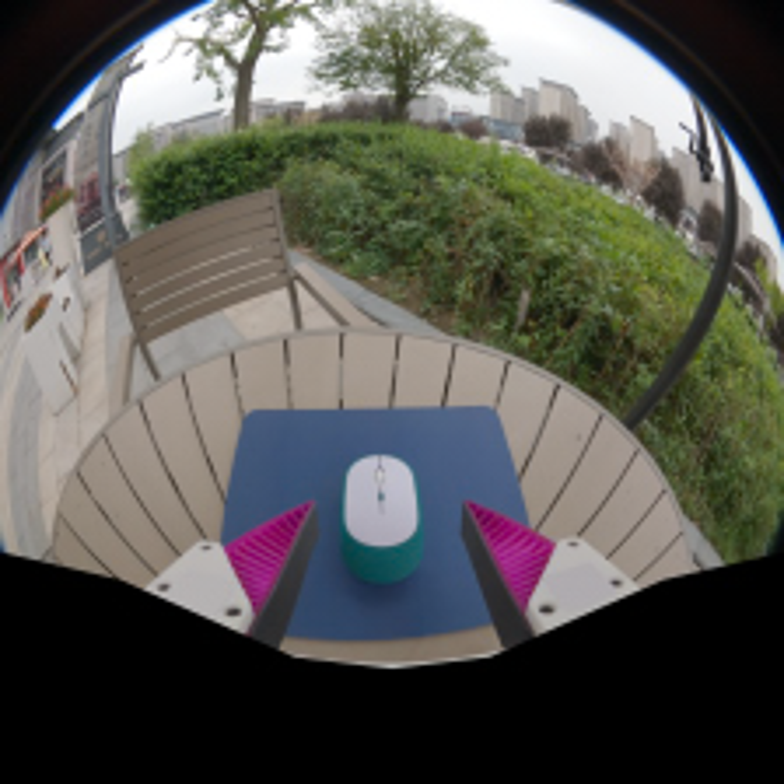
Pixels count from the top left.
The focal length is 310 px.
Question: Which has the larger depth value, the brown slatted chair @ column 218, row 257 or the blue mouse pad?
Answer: The brown slatted chair.

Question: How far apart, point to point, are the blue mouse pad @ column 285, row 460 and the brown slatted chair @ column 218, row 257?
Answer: 64.3 cm.

